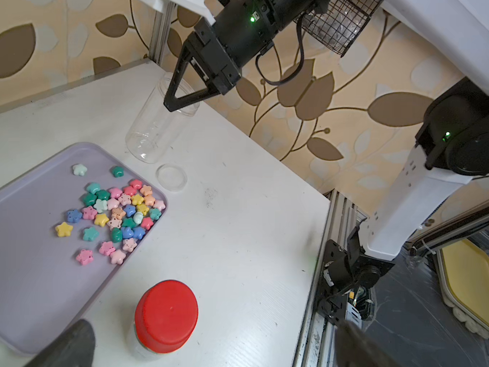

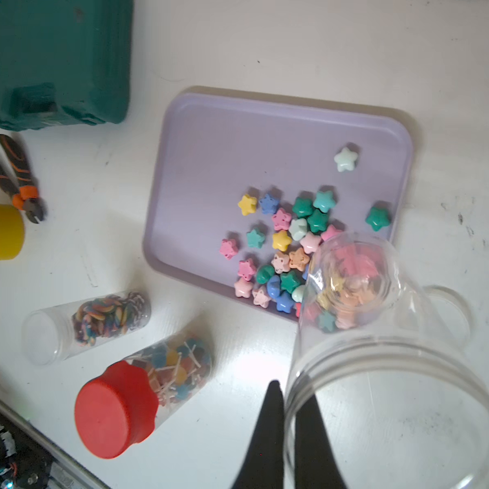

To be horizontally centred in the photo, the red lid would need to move right.
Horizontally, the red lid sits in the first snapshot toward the left.
